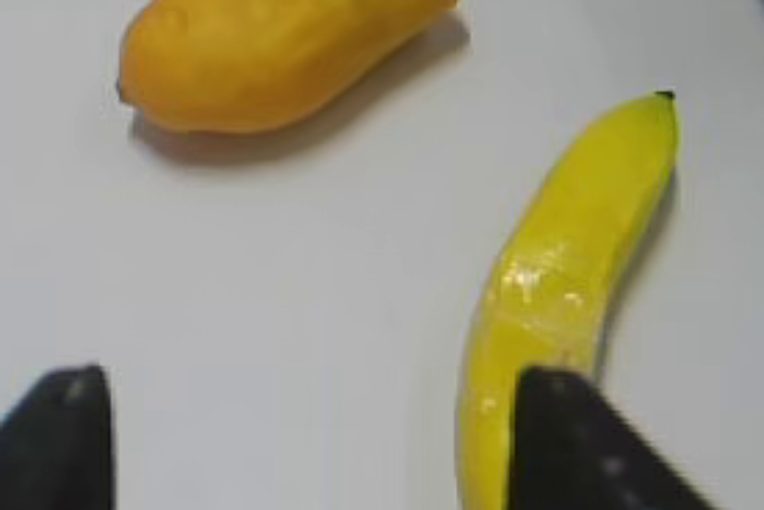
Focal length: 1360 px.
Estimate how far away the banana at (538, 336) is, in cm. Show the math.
Physical span ~ 3.5 cm
Edge pixels: (476, 311), (602, 362)
Span in pixels = sqrt((602 - 476)**2 + (362 - 311)**2) = 136 px
Distance from the camera = focal length * physical span / span in pixels = 1360 * 3.5 / 136 = 35.0 cm
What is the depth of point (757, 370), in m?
0.37
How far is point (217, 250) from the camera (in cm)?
40.7
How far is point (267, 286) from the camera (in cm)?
39.7
